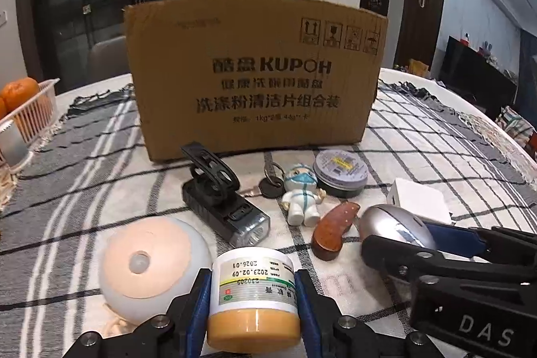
**Question:** In pixel coordinates with the origin at the top-left and y increasing downward, which has the smaller y value: the doll keychain seen at (302,198) or the round peach night light seen at (154,266)?
**Answer:** the doll keychain

**Question:** Which way, leftward or rightward in the camera's view, must the doll keychain seen at (302,198) be slid to knock into the round peach night light seen at (154,266)?
**Answer:** leftward

**Question:** In a nearest-first ordering of the orange lid seen at (254,330) and the doll keychain seen at (302,198) by distance from the camera, would placing the doll keychain seen at (302,198) second be correct or wrong?
**Answer:** correct

